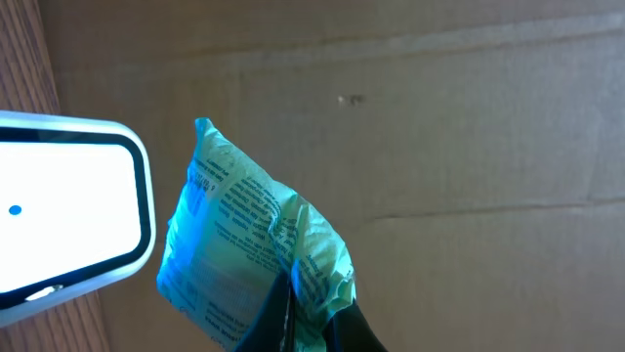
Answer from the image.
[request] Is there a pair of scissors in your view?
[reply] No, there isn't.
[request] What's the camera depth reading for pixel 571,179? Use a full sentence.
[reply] The distance between the lens and pixel 571,179 is 10.1 inches.
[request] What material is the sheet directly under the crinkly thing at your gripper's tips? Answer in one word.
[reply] Cardboard
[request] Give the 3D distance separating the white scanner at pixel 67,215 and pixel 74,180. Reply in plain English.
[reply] Straight-line distance, the white scanner at pixel 67,215 to pixel 74,180: 0.7 inches.
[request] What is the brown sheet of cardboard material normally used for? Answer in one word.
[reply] Packaging
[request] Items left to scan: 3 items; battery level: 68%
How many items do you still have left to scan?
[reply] I have 3 items left to scan.
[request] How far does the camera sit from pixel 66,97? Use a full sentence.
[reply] The estimated depth of pixel 66,97 from the camera is 9.8 inches.
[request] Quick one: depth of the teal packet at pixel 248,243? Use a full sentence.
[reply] In this image, the depth of the teal packet at pixel 248,243 is roughly 4.1 inches.
